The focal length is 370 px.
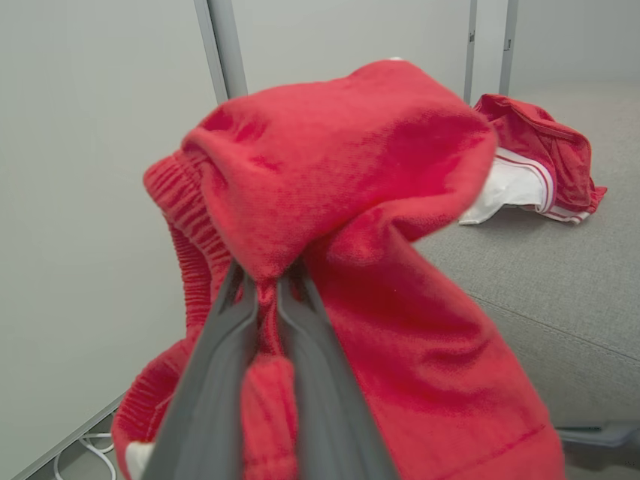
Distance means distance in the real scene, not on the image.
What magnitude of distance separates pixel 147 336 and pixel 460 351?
725mm

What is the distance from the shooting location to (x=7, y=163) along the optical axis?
0.439m

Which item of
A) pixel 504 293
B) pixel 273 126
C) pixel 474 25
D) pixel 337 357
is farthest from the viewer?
pixel 474 25

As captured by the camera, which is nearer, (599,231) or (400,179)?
(400,179)

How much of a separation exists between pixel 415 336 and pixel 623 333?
0.381 meters

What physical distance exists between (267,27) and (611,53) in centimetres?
114.2

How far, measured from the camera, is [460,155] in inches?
3.90

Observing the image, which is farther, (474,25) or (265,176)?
(474,25)

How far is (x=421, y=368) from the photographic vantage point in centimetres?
8.6

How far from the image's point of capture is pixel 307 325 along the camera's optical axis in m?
0.074

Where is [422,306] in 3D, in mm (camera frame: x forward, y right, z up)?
(89, 24, -15)

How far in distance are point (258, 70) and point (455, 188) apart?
2.380ft

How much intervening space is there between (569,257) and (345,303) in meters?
0.436

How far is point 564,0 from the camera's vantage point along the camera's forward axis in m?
1.205

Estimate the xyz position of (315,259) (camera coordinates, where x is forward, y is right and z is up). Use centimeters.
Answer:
(9.2, -0.1, -0.5)

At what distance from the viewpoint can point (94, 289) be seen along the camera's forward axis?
58.1 cm

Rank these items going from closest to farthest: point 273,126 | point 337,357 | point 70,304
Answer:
1. point 337,357
2. point 273,126
3. point 70,304

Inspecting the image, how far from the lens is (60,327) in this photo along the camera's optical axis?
0.553 meters

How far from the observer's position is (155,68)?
1.834 feet

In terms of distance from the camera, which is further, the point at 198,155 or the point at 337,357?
the point at 198,155

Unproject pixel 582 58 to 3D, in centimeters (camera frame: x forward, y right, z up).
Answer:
(126.4, 86.9, 60.3)

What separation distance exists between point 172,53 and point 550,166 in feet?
1.880

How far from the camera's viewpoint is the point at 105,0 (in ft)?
1.557
